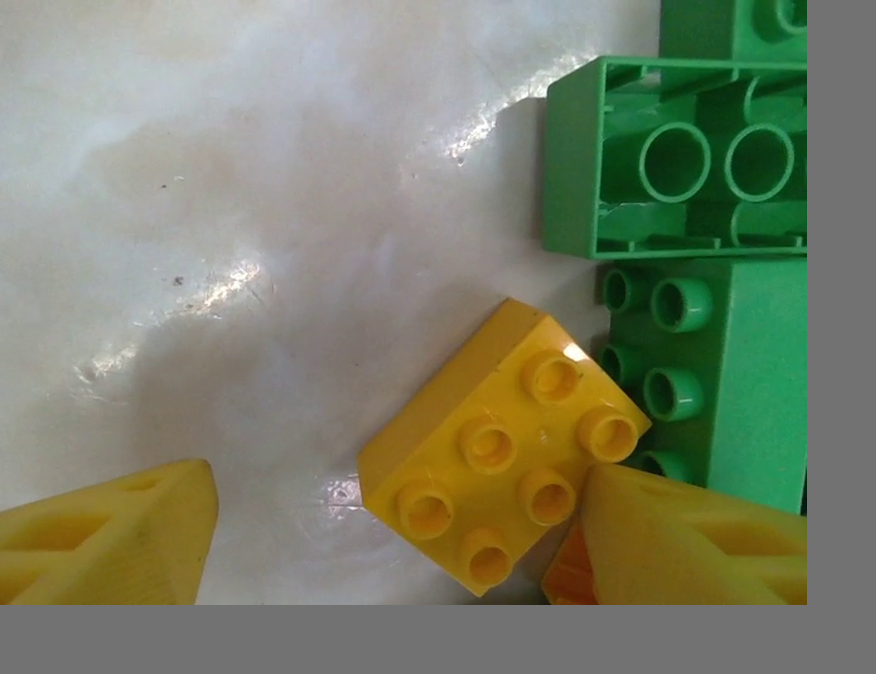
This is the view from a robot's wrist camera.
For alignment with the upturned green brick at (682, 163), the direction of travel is right.
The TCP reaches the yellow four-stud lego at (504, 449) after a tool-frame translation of 19 millimeters right, 11 millimeters up and 2 millimeters back.
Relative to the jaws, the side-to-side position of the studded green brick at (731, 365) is 55 millimeters right.
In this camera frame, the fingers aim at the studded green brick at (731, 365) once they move up.
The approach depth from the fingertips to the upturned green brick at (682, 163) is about 17 millimeters.
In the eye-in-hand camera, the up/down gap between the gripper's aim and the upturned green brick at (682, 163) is 57 millimeters up.
